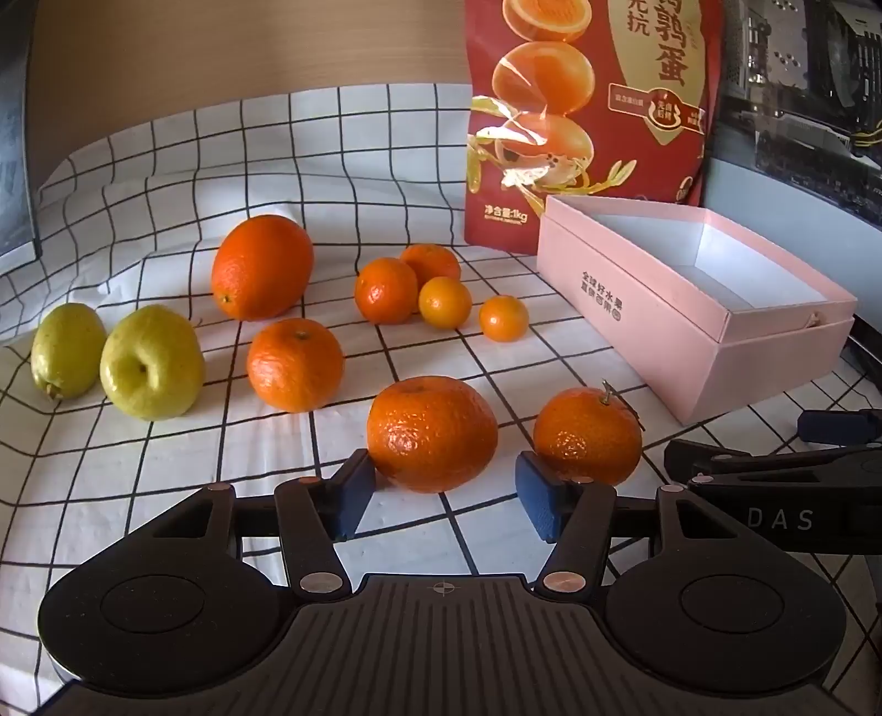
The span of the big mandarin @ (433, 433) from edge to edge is 4.7 cm.
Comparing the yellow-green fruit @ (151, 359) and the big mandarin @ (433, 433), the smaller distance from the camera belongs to the big mandarin.
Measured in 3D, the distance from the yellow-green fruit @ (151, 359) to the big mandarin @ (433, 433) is 14.0 cm.
